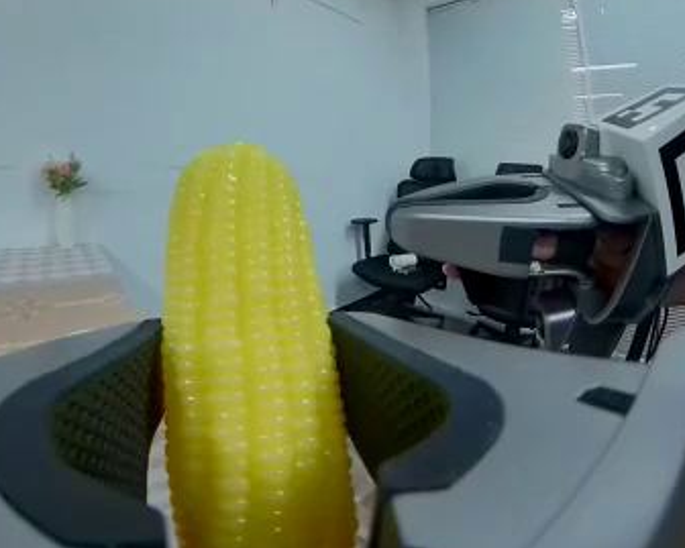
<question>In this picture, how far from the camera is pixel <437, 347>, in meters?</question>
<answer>0.095</answer>
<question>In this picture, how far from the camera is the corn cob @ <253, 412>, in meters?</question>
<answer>0.094</answer>
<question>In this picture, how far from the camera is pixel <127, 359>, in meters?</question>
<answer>0.077</answer>
